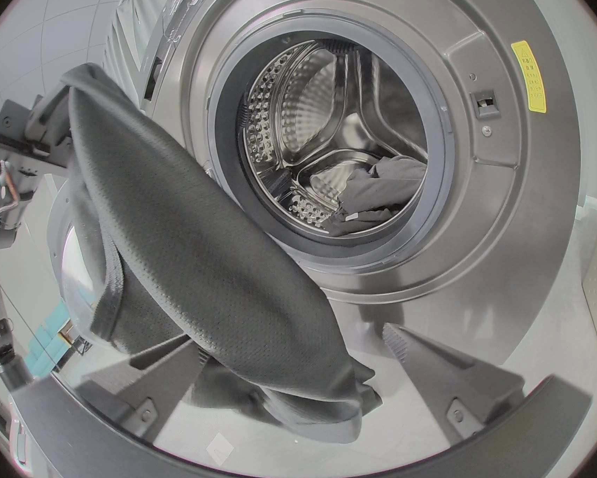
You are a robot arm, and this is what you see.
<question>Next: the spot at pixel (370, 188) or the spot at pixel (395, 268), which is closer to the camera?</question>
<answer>spot at pixel (395, 268)</answer>
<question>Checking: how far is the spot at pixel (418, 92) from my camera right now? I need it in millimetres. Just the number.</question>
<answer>97</answer>
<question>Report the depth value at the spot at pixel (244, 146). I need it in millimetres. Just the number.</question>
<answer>308</answer>
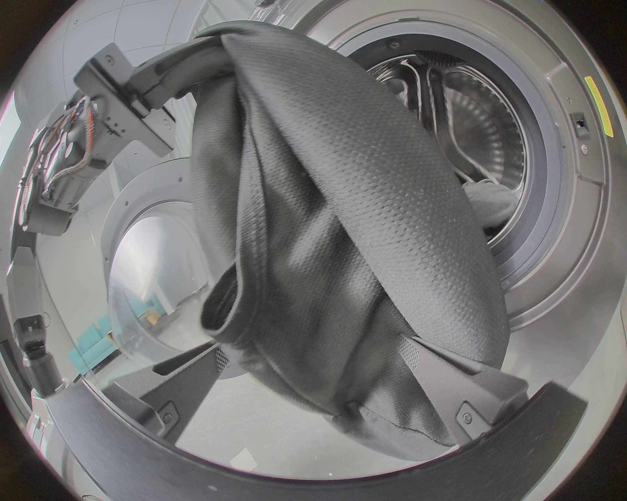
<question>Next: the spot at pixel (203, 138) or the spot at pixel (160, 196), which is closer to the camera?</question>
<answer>spot at pixel (203, 138)</answer>
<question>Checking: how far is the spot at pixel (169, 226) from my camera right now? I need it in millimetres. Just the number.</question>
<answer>233</answer>
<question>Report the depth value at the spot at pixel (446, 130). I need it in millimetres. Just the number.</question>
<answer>260</answer>
